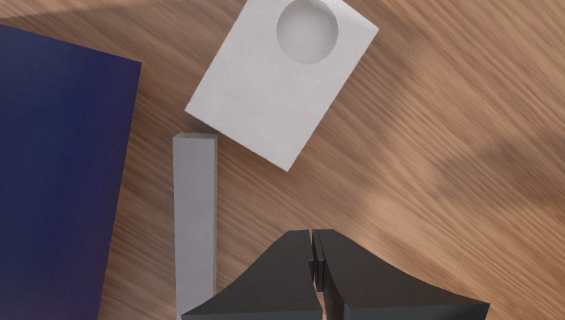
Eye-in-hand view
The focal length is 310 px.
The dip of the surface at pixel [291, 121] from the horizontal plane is 0 degrees.
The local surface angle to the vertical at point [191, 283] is 90 degrees.
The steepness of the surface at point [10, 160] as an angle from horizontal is 90 degrees.
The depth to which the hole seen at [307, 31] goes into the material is 10 mm.
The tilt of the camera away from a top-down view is 14 degrees.
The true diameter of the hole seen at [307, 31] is 28 mm.
